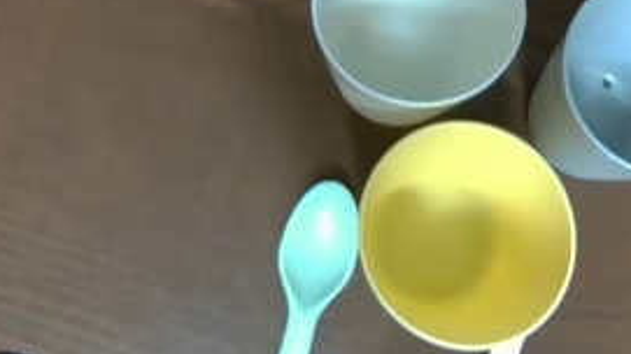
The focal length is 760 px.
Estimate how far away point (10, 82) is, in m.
0.336
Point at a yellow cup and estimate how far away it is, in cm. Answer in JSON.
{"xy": [464, 206], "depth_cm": 33.5}
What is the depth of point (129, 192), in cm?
33.1
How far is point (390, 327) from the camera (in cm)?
33.0
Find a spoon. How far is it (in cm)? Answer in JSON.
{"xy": [320, 241], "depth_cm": 32.7}
